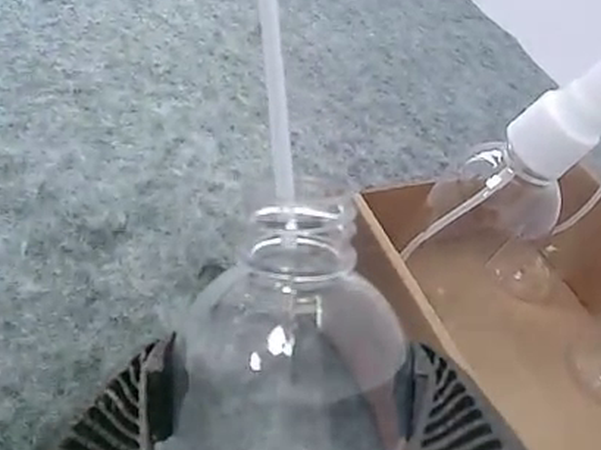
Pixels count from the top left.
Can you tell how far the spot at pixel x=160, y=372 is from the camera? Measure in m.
approx. 0.116 metres
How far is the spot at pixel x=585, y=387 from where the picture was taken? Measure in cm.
approx. 30.9 centimetres
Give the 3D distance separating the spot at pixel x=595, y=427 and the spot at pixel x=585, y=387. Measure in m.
approx. 0.019 metres
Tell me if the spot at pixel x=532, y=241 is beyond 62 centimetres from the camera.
no
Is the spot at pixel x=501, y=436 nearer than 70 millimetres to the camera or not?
no
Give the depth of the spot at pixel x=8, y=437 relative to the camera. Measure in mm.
approx. 208 millimetres
